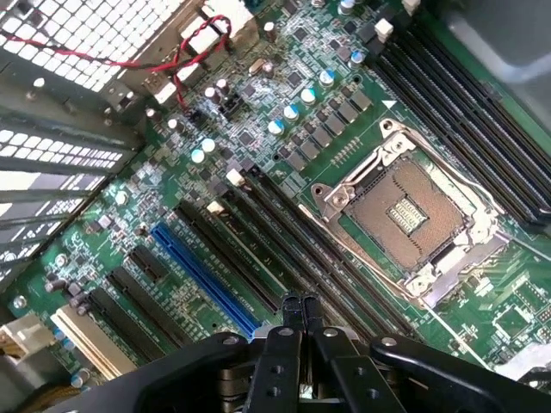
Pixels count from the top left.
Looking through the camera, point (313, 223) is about 0.21 metres away.
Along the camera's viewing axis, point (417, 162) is 0.20 metres out.
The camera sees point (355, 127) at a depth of 0.20 metres.
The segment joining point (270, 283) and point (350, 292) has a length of 0.05 metres.
